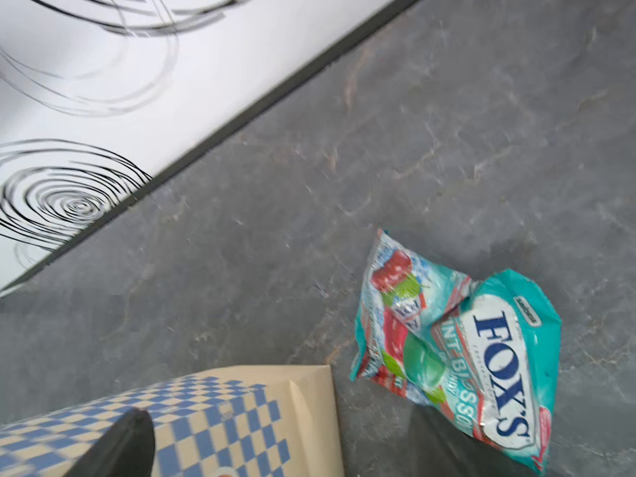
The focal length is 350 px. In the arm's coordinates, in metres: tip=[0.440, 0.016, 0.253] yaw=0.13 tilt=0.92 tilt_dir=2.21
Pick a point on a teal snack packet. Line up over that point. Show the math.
Teal snack packet: pixel (456, 338)
Going straight down, the gripper lands at: (419, 370)
Gap right in the picture ≈ 0.025 m
Gap up in the picture ≈ 0.020 m
Picture right, in the arm's axes = (cos(yaw), sin(yaw)) = (cos(0.13), sin(0.13)) = (0.992, 0.130)
Picture up, in the arm's axes = (-sin(yaw), cos(yaw)) = (-0.130, 0.992)
Move = gap right × picture right + gap up × picture up = 0.025 × (0.992, 0.130) + 0.020 × (-0.130, 0.992) = (0.022, 0.023) m
Target = tip + move = (0.440, 0.016) + (0.022, 0.023) = (0.462, 0.039) m
Distance to move = √(0.022² + 0.023²) = 0.032 m
Lined up before the move (within 0.02 m)? 0.032 ≥ 0.02, so no
